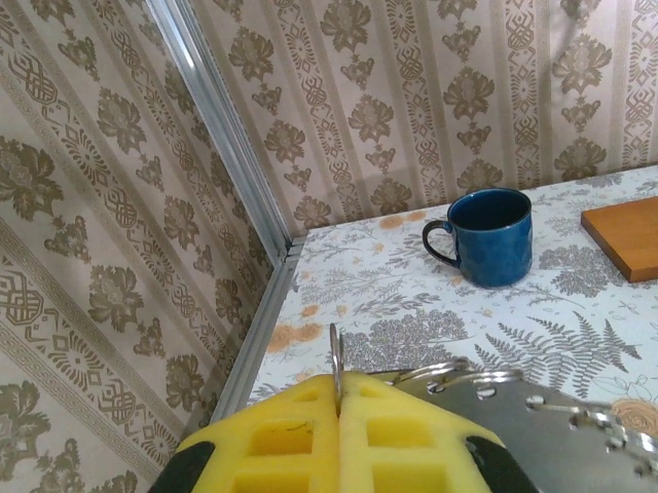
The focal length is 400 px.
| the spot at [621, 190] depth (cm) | 53 |
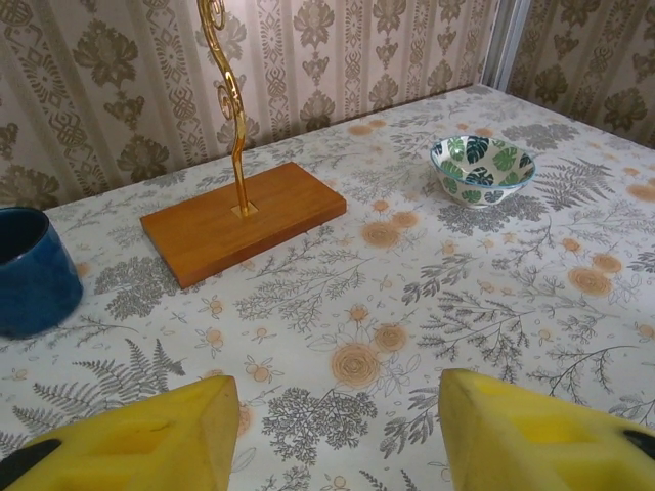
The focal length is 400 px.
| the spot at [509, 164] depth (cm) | 51 |
